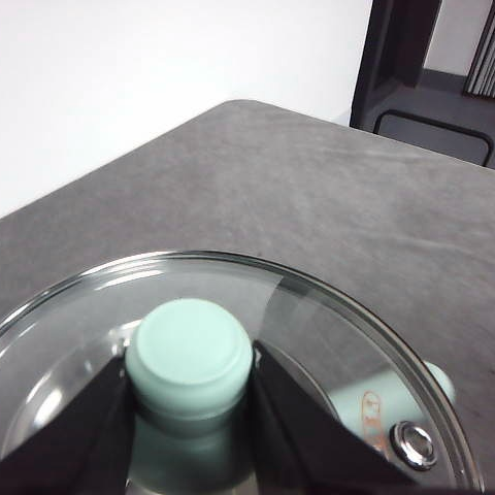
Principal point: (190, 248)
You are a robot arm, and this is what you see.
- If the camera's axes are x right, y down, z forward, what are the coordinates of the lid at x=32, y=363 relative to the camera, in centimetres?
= (-5.5, 4.0, 16.2)
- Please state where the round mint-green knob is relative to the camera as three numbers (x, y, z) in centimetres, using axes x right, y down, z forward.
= (0.0, 2.4, 10.4)
